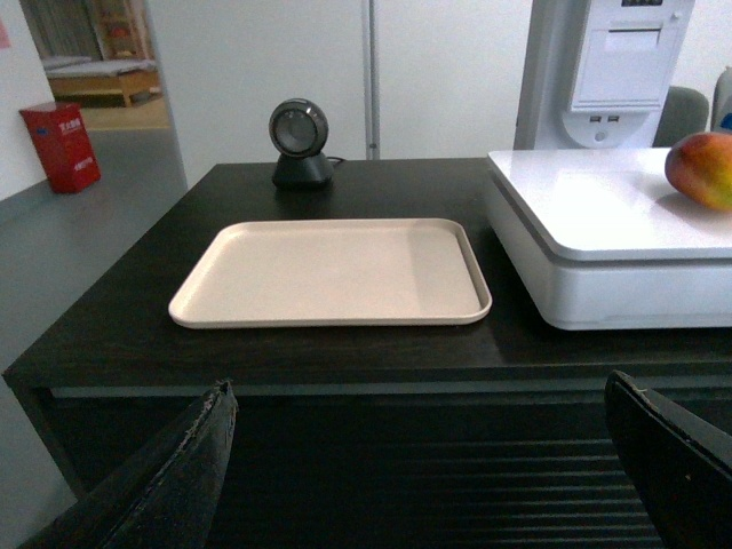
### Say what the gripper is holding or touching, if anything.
Nothing; it is empty.

### How much do the fingers need to go left or right to get in line with the mango @ x=702, y=169?
right by 26.8 cm

### how far ahead of the gripper tips is the mango @ x=702, y=169 along its axis
roughly 30.5 cm

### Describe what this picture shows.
A black table holds a pale beige tray, a round-headed black device and a large white appliance with a reddish-yellow fruit on top, with dark gripper fingers in the foreground and a red box and a bed frame in the background.

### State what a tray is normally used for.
It is used for holding or carrying items.

